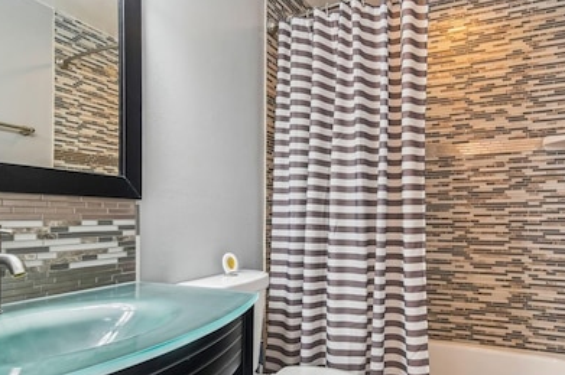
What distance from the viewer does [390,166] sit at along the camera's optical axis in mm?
1746

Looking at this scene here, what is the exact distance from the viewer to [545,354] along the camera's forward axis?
201cm

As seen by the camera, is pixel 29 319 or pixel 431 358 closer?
pixel 29 319

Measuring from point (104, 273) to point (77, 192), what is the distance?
26cm

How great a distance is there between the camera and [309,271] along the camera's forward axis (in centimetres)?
187

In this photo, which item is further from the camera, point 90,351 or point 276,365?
point 276,365

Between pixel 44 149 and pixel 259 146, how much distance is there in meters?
1.04

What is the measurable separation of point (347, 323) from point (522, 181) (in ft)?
4.21

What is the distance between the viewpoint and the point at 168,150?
61.5 inches

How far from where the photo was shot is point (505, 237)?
7.14 ft

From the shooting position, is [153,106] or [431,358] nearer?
[153,106]

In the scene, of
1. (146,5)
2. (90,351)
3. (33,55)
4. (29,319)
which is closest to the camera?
(90,351)

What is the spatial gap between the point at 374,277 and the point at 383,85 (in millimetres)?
841

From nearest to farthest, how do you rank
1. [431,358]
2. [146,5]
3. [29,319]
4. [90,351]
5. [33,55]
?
[90,351] → [29,319] → [33,55] → [146,5] → [431,358]

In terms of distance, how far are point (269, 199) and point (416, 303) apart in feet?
2.92

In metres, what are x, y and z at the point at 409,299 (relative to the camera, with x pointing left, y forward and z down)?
(-0.53, 1.64, 0.47)

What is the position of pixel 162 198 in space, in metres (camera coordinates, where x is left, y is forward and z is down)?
(0.42, 1.53, 0.04)

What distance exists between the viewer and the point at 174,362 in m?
0.78

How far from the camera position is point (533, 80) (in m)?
2.13

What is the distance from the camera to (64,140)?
1236mm

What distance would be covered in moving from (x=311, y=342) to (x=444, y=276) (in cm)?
98

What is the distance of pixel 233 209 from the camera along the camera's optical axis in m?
1.89

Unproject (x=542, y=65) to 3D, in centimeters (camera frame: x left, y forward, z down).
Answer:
(-143, 211, -67)
